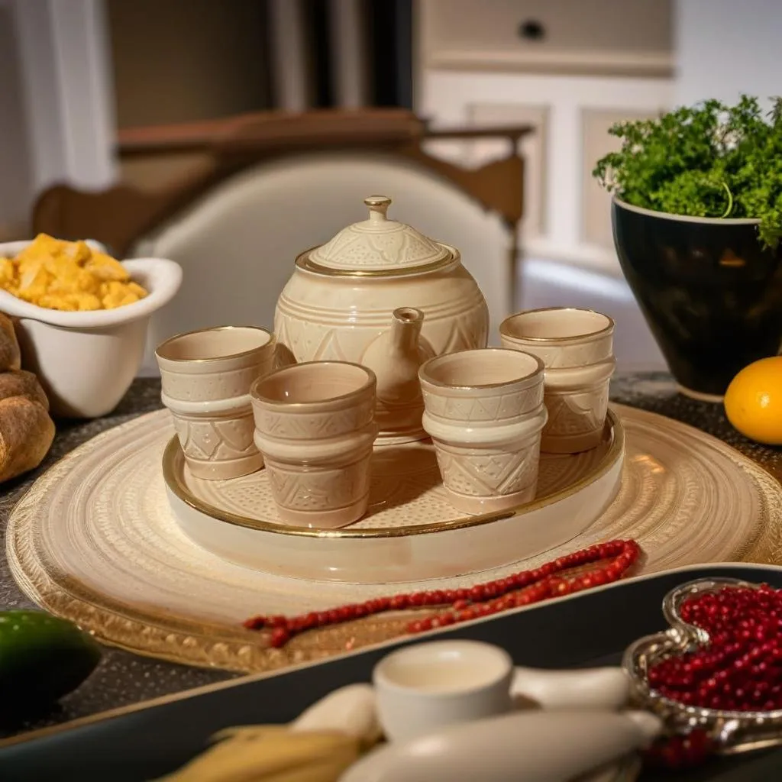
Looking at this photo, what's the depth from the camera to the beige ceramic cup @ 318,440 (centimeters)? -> 91.0 centimeters
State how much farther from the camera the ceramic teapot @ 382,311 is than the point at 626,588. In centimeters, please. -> 14.1 centimeters
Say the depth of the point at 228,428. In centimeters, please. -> 100.3 centimeters
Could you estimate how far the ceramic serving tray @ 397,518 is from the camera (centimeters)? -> 95.6 centimeters
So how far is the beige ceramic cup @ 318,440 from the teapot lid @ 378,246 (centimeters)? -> 17.4 centimeters
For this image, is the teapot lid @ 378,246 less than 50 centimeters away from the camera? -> no
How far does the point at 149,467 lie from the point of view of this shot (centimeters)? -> 108.9 centimeters
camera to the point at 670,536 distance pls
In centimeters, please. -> 96.4 centimeters
